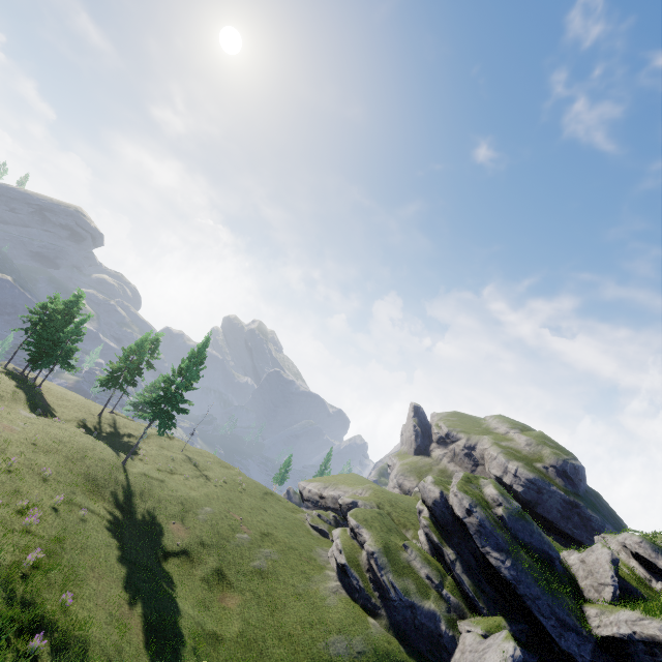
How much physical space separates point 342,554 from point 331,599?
165 inches

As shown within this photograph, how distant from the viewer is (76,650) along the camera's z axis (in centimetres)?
1472

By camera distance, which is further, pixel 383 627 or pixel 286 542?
pixel 286 542

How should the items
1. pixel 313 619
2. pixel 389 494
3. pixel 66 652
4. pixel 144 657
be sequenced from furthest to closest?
pixel 389 494 > pixel 313 619 > pixel 144 657 > pixel 66 652

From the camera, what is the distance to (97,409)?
4847 centimetres

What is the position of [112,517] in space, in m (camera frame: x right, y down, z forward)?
(-17.01, 14.52, 25.73)

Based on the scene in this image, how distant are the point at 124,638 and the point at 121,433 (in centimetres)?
3207

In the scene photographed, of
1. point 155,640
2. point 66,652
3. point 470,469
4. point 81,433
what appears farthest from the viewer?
point 470,469

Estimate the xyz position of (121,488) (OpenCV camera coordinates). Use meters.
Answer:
(-18.51, 13.94, 29.25)

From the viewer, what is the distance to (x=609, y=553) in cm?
2981

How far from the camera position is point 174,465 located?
42.2 metres

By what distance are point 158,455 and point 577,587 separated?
46.9m

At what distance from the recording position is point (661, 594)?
2872 cm

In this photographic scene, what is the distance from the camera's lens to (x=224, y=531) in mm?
32656

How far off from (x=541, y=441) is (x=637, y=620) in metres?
39.6

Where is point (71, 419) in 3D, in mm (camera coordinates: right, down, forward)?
(-31826, 10863, 40656)

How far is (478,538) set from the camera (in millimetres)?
31094

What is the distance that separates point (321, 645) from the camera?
24969 mm

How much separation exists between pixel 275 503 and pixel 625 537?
131 feet

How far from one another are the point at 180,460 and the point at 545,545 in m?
42.9

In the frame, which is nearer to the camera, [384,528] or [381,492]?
[384,528]

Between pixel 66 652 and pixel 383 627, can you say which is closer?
pixel 66 652

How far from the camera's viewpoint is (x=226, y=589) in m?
26.7
